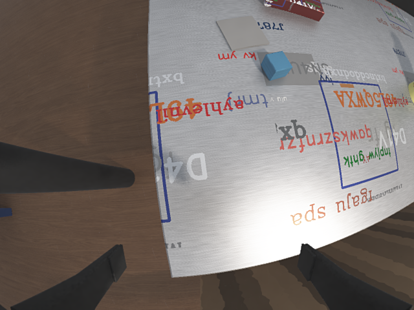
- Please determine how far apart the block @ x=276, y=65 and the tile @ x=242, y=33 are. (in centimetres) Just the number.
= 7.3
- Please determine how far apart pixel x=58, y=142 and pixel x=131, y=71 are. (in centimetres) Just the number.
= 56.9
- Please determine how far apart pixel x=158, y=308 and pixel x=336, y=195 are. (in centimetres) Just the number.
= 103.0
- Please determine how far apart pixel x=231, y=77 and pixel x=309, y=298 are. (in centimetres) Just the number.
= 59.6
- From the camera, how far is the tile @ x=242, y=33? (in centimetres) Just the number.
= 22.3
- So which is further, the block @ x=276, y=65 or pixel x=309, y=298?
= pixel x=309, y=298
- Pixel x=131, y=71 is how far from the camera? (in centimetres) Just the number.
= 94.4
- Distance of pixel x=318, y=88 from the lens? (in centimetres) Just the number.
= 22.0
